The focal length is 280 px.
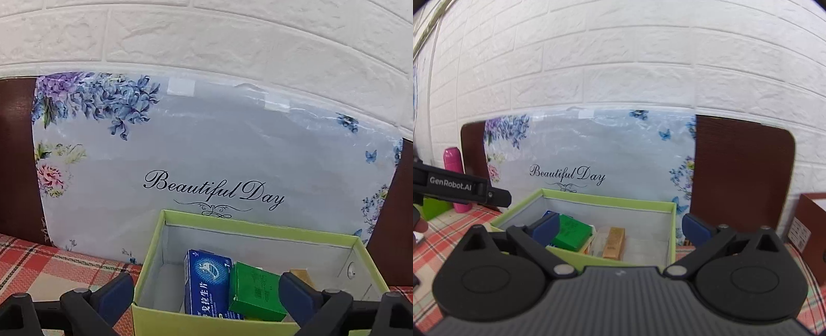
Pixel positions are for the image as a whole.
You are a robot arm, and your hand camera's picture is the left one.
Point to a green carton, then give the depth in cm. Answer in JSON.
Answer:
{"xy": [256, 288], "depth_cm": 27.2}

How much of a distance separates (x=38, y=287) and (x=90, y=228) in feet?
0.37

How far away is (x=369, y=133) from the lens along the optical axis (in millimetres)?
300

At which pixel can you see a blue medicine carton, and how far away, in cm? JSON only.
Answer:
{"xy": [205, 285], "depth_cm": 27.1}

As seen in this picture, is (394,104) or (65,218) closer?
(394,104)

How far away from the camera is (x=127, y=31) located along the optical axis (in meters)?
0.29

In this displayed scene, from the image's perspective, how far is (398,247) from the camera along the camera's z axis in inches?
13.94

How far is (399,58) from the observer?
0.931ft

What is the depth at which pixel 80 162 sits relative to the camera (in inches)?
12.61

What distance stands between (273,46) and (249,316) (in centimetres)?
29.5

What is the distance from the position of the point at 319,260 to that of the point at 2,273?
0.45 metres

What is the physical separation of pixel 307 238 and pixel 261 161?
0.406ft

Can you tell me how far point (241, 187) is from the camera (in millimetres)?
329

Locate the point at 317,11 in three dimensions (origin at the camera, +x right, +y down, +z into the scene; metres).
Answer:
(0.129, -0.190, 0.275)

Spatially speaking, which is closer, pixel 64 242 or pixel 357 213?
pixel 357 213

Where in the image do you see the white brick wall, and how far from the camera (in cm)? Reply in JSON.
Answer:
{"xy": [247, 10], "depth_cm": 28.1}

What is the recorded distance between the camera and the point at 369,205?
33.1 centimetres

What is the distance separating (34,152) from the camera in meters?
0.32

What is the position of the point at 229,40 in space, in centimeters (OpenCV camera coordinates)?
(2.5, -14.7, 29.5)

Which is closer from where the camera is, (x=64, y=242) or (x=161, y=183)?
(x=161, y=183)
